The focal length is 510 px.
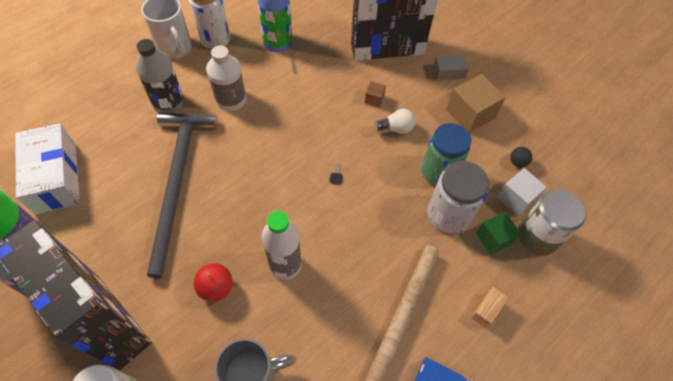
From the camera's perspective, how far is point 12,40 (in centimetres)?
108.9

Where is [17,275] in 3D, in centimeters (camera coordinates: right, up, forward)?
(-38.6, -10.3, 61.6)

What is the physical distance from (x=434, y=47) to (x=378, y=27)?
16.6cm

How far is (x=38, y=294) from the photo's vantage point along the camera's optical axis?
606 mm

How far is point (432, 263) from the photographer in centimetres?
84.8

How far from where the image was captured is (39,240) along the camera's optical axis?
0.639 meters

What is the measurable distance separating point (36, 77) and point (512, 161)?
967 millimetres

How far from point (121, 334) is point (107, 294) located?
0.242 feet

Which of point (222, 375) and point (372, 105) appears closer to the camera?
point (222, 375)

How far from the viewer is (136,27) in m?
1.119

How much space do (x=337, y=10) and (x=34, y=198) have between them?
731 mm

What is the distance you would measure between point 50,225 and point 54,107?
26.3 cm

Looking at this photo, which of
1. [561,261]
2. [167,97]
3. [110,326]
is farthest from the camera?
[167,97]

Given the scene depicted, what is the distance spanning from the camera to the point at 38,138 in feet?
2.930

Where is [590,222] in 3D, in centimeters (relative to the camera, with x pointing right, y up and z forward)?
(45.8, -5.8, 91.6)

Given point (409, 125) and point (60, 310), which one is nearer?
point (60, 310)

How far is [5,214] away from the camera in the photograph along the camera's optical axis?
2.284 ft

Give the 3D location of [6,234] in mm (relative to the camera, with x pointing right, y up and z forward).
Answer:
(-462, -62, 713)

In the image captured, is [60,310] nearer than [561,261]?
Yes

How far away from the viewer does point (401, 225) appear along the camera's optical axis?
0.903m

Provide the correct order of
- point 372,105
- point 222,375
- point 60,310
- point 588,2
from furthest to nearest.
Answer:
point 588,2, point 372,105, point 222,375, point 60,310

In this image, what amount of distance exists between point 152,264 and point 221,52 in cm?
38.9

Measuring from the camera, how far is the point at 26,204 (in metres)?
0.860
